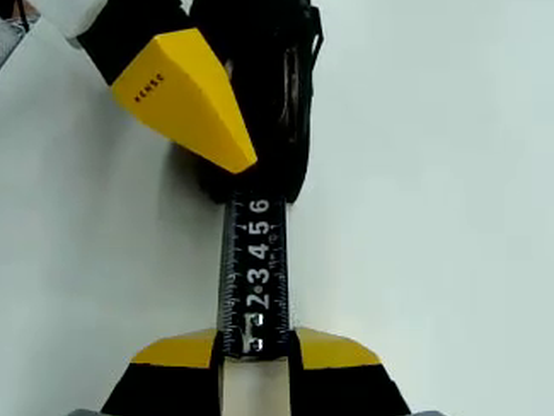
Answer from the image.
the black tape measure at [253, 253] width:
22mm.
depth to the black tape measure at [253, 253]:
123mm.
